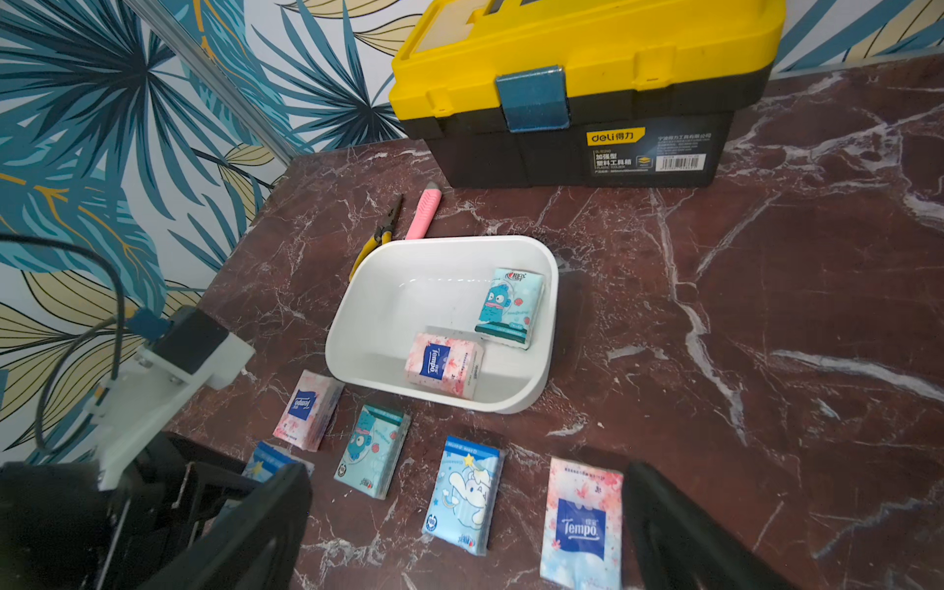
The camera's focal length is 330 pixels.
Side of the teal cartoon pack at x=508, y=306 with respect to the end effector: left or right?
To center on the teal cartoon pack at x=508, y=306, the arm must translate right.
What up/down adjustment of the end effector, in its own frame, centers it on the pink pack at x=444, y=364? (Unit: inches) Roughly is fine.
The gripper's vertical error to the pink pack at x=444, y=364, expressed in its own frame, is 5 in down.
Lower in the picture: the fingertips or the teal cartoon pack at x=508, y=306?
The fingertips are lower in the picture.
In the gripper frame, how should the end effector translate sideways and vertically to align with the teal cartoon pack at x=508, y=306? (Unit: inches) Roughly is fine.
Aligning the claw with the teal cartoon pack at x=508, y=306 in the end effector's frame takes 2 in right and 3 in down.
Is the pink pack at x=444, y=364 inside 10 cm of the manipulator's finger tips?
Nope.
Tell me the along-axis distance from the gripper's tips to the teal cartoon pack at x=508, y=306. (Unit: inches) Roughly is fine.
The forward offset of the teal cartoon pack at x=508, y=306 from the gripper's fingertips along the tool axis is 9 in.
